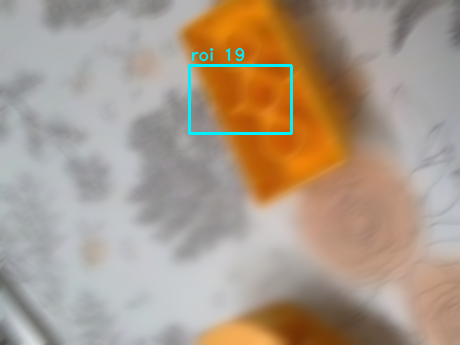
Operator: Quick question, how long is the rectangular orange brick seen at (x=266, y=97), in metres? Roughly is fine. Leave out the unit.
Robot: 0.06
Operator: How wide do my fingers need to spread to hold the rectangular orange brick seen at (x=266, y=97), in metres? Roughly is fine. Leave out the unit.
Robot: 0.04
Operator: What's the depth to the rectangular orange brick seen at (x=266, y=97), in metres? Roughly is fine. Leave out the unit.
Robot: 0.22
